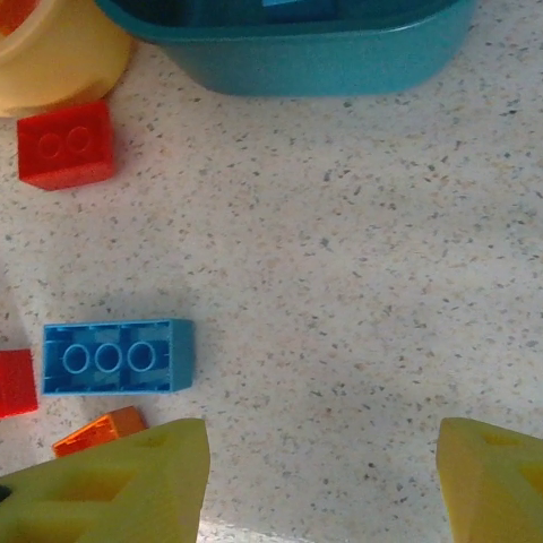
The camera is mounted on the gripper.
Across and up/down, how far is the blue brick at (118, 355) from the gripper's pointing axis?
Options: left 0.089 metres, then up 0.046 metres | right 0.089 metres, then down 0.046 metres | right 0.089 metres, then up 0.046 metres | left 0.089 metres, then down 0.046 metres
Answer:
left 0.089 metres, then down 0.046 metres
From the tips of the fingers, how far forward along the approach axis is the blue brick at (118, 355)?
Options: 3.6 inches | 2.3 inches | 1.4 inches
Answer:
3.6 inches
